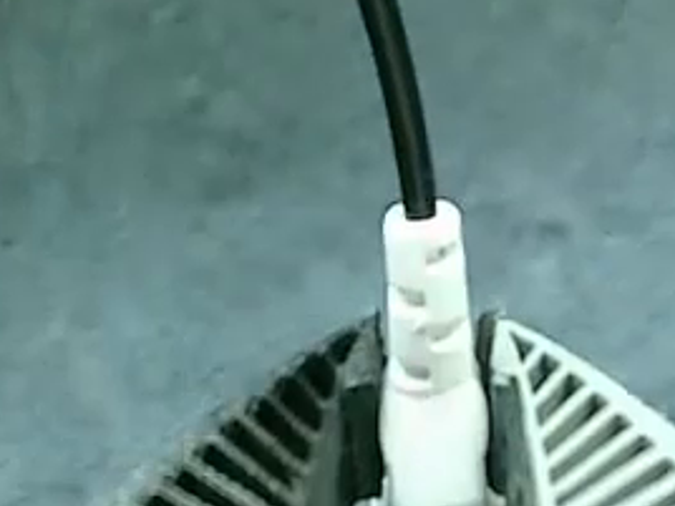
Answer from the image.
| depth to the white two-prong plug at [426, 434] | 0.119 m |
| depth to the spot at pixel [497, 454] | 0.121 m |
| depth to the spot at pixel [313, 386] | 0.123 m |
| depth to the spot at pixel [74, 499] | 0.322 m |
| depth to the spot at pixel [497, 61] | 0.339 m |
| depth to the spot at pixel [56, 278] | 0.340 m |
